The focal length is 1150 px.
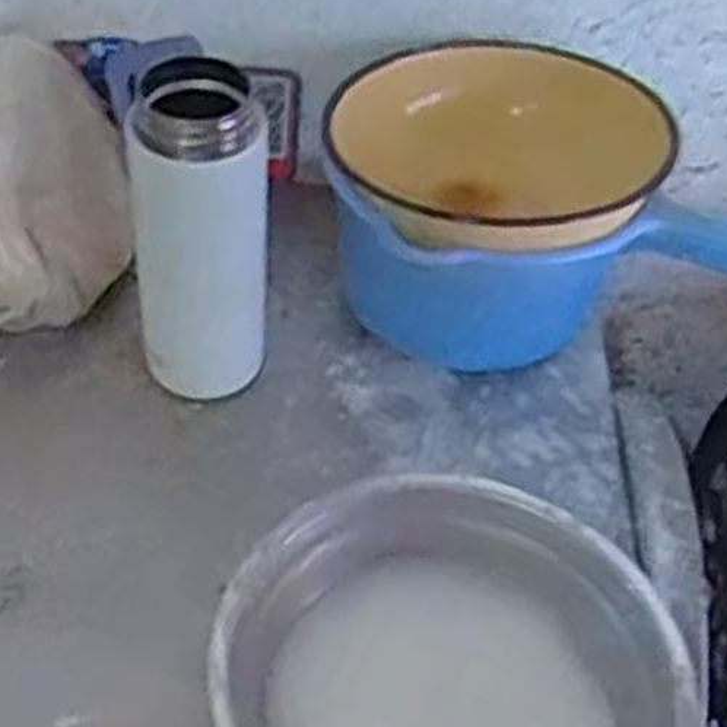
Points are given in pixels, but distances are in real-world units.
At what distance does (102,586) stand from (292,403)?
0.151 metres

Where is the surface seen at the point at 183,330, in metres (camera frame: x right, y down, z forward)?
(-0.096, -0.017, 0.607)

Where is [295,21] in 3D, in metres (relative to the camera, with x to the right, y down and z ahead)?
(-0.041, -0.205, 0.692)

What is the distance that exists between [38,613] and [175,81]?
0.257 meters

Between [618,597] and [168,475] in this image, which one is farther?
[168,475]

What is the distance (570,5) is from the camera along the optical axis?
688 millimetres

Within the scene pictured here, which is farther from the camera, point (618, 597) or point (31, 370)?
point (31, 370)

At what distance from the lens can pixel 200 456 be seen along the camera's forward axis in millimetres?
609

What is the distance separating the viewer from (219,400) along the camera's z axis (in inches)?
24.97

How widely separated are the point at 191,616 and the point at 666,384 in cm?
51.1

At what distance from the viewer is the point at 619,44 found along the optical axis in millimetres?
708

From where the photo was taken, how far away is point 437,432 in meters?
0.638

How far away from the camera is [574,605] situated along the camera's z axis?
1.736 ft

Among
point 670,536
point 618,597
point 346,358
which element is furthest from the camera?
point 346,358

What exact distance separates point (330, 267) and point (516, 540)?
24.3cm

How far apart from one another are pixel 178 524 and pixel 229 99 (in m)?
0.212

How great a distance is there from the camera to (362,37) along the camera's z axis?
2.295 ft

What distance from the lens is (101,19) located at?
2.286 ft

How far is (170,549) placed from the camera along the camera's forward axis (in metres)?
0.569

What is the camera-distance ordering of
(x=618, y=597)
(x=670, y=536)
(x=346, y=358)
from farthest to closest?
(x=346, y=358), (x=670, y=536), (x=618, y=597)

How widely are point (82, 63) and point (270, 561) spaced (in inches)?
13.92

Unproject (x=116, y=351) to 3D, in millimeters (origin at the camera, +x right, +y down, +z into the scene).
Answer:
(-144, -7, 662)

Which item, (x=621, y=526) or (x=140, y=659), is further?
(x=621, y=526)
